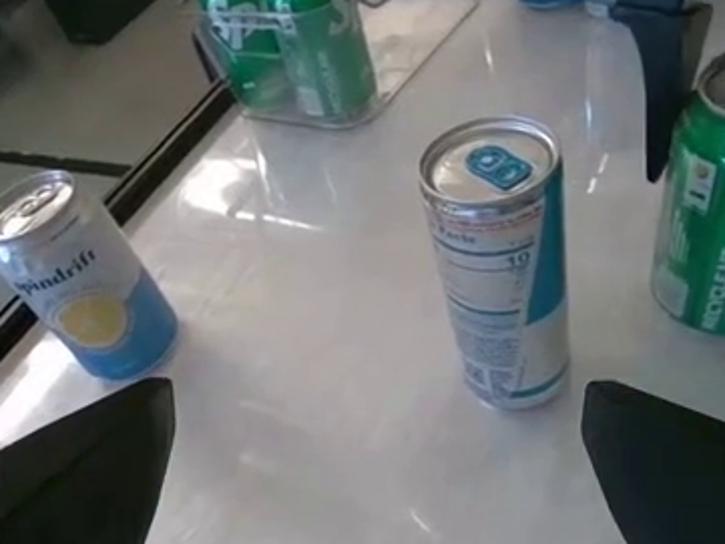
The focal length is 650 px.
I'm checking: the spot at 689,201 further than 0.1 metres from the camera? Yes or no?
Yes.
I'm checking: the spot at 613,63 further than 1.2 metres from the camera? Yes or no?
No.
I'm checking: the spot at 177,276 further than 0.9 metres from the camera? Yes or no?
No.
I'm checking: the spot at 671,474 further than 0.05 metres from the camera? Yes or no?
Yes.
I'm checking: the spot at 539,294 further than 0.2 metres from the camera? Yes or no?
Yes.
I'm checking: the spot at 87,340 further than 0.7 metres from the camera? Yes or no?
No.
